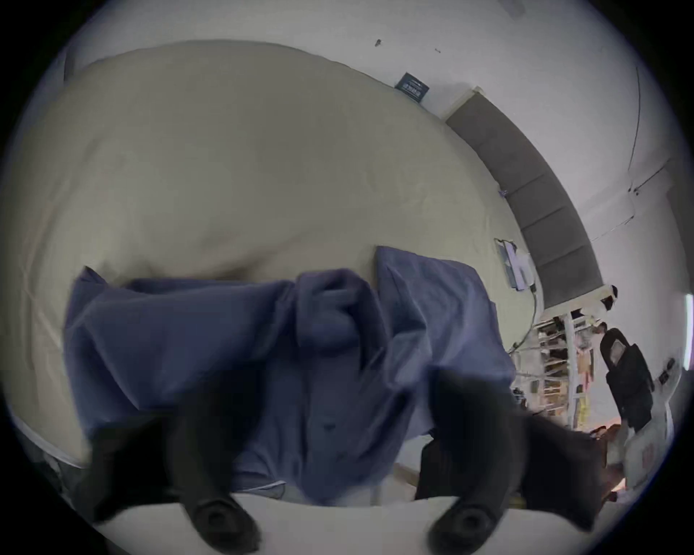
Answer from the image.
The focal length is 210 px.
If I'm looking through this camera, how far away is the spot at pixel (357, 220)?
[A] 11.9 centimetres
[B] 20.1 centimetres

[B]

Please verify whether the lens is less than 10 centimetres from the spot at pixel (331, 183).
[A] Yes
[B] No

[B]

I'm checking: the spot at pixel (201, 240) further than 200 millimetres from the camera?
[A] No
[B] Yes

[A]

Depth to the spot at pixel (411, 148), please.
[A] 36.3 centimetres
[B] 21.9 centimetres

[A]

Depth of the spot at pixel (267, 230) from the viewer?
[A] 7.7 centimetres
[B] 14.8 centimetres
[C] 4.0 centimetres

[B]

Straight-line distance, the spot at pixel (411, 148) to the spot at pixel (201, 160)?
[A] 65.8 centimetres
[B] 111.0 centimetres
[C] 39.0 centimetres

[C]

